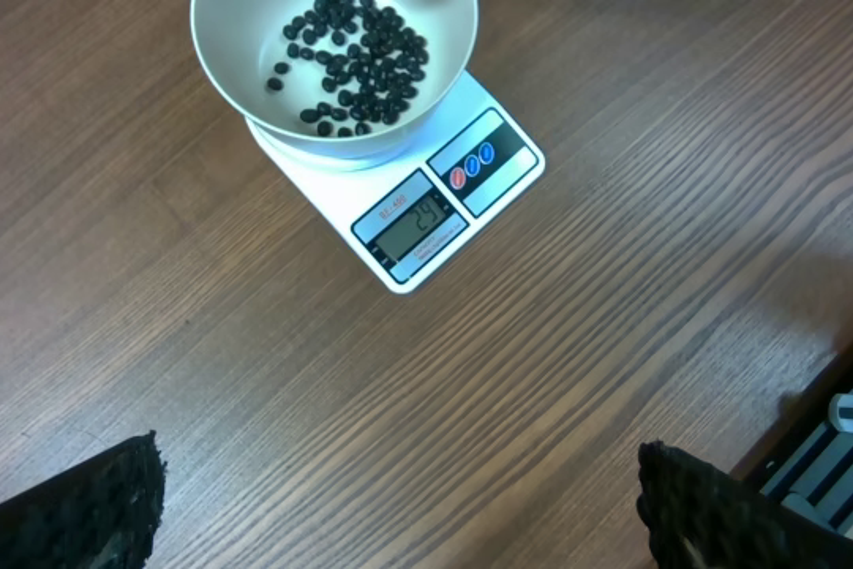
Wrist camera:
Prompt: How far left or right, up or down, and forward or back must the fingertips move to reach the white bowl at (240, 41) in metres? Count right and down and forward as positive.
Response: [-0.114, -0.069, +0.303]

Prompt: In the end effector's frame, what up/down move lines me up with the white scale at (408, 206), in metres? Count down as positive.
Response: +0.037

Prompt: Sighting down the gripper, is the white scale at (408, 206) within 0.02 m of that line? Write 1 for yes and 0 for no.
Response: 0

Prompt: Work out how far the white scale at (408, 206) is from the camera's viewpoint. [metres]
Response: 0.364

